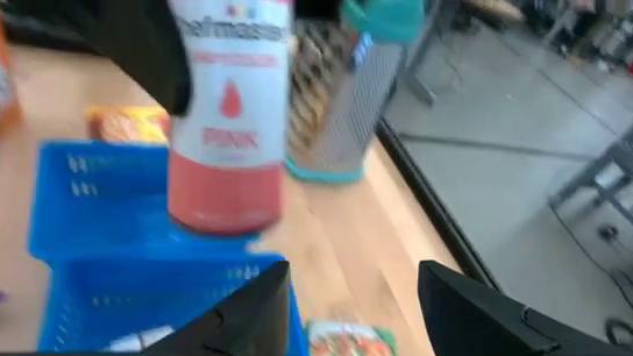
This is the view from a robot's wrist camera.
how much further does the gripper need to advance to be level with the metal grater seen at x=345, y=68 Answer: 31.0cm ahead.
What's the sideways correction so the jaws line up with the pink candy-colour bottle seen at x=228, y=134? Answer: Something like 3.2cm to the left.
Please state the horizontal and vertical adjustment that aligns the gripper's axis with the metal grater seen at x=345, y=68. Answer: It's 1.6cm to the right and 5.8cm up.
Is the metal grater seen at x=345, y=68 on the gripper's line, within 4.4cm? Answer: no
